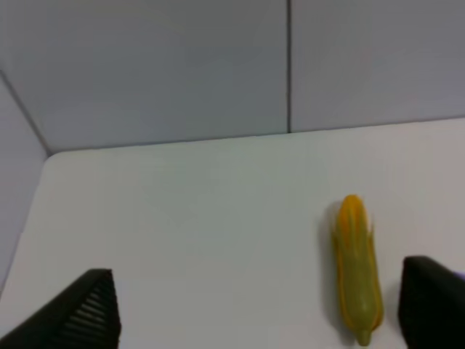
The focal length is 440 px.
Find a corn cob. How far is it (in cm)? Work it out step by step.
Pixel: (357, 269)
Edges: (336, 273), (376, 268)
Span in pixels = sqrt((376 - 336)^2 + (273 - 268)^2) = 40 px
Physical span ≈ 4.6 cm
Distance from the camera = focal length * physical span / span in pixels = 440 * 4.6 / 40 = 50.6 cm
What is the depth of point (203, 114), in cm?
66.7
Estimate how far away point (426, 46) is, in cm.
61.7
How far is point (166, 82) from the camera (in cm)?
61.8
